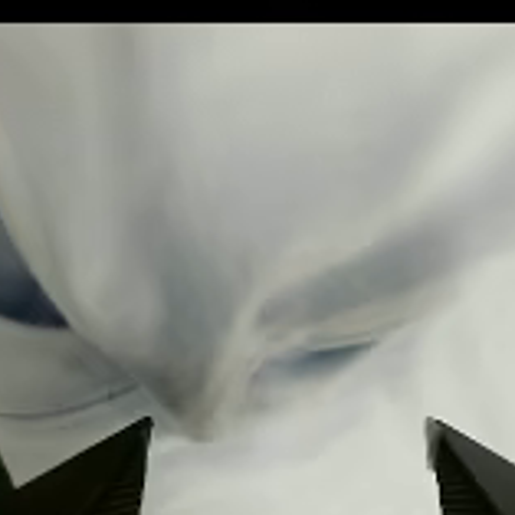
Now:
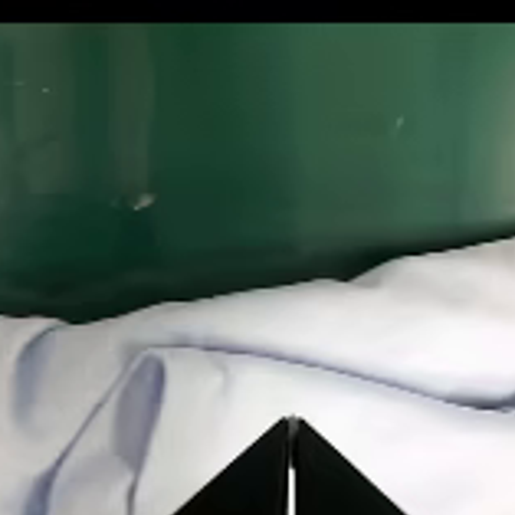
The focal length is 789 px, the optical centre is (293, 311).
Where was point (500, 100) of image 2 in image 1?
out of view
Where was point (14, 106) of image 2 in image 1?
out of view
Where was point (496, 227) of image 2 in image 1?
out of view
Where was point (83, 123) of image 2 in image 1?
out of view
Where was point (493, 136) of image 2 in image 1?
out of view
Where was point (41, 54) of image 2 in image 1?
out of view
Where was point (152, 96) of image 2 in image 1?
out of view
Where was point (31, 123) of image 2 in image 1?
out of view
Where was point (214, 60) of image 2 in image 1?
out of view
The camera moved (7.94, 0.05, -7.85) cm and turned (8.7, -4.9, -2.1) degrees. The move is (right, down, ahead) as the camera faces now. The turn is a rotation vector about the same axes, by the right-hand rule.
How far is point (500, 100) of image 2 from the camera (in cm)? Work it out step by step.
In image 1: out of view, so can't triangulate
Depth ≈ 30.7 cm
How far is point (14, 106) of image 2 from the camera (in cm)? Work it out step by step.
In image 1: out of view, so can't triangulate
Depth ≈ 24.9 cm
